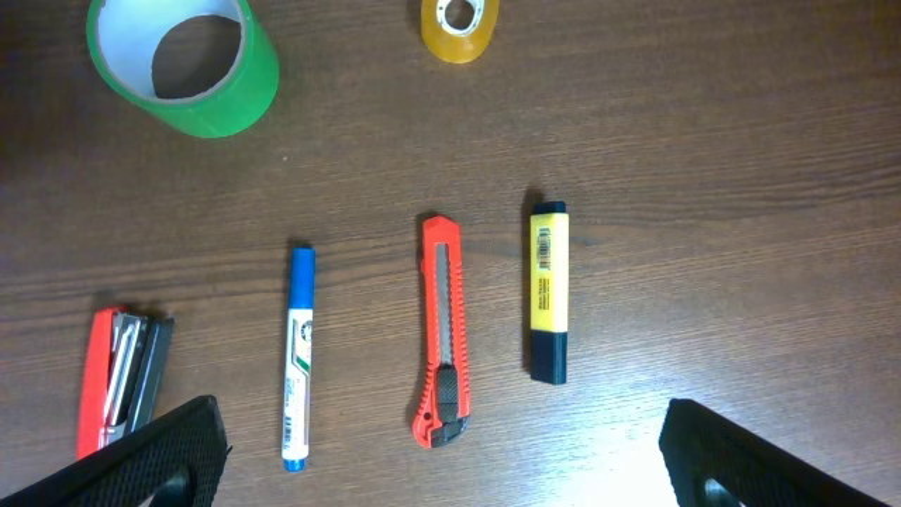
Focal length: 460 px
Guess the length of the yellow highlighter located at (x=549, y=227). Round it. -> 11 cm
How far off is the green-edged tape roll located at (x=130, y=23) from whoever took this picture? Round it. -> 27 cm
How wide does the hand have to open to take the yellow highlighter located at (x=549, y=227)? Round it. -> 2 cm
Measure the straight-line distance from the green-edged tape roll located at (x=130, y=23) to the red box cutter located at (x=442, y=414). Round it. -> 30 cm
